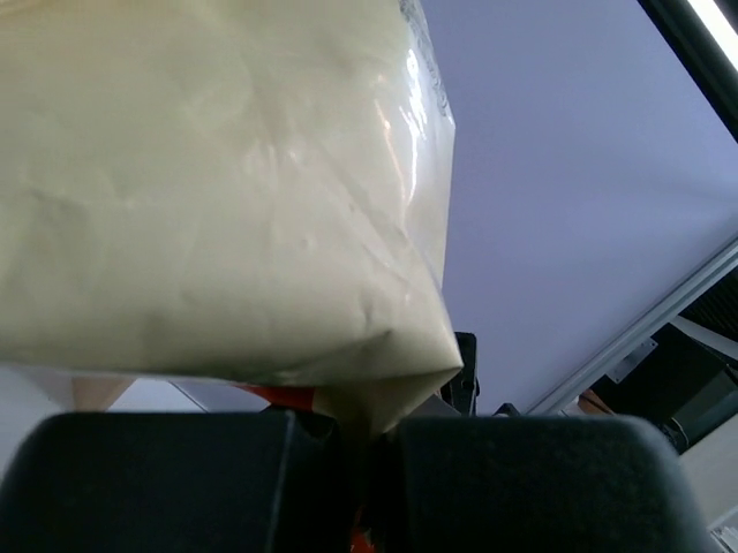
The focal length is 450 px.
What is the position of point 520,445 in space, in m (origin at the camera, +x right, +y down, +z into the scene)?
(0.012, 0.013, 0.035)

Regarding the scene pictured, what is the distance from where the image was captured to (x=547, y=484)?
3.1 centimetres

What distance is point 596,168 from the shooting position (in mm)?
729

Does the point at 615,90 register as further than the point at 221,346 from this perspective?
Yes

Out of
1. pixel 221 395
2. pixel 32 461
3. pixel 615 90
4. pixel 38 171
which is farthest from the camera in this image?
pixel 221 395

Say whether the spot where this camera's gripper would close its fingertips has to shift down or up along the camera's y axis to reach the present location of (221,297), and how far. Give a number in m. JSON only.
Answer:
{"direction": "up", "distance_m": 0.017}

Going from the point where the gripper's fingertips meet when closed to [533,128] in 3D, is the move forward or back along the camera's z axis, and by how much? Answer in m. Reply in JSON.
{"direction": "forward", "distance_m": 0.559}

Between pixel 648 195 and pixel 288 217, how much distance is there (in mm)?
837

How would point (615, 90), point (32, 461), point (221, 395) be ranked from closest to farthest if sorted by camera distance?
point (32, 461) → point (615, 90) → point (221, 395)

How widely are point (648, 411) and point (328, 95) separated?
1.003 meters

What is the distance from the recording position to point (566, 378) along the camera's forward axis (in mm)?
836

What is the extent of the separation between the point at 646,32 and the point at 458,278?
0.468 m

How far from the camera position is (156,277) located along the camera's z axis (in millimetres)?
62

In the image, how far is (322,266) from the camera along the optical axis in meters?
0.071

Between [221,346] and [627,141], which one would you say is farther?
[627,141]

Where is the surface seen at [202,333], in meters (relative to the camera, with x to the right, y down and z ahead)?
(-0.024, 0.008, 0.065)

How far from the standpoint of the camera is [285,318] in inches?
2.67

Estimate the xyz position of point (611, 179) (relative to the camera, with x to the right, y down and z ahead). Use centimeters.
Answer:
(39.7, -16.8, 73.5)

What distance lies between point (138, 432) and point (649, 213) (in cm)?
88.0

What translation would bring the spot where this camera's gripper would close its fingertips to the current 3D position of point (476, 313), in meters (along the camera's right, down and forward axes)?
(0.189, 0.039, 0.645)

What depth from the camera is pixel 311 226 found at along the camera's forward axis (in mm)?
72

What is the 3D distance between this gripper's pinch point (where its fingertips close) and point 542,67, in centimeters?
68.8

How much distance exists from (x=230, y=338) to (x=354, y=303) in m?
0.020

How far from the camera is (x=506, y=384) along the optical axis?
2.737 ft

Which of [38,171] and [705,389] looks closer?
[38,171]

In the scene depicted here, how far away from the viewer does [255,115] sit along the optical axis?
7.3cm

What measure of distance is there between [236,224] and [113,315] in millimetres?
21
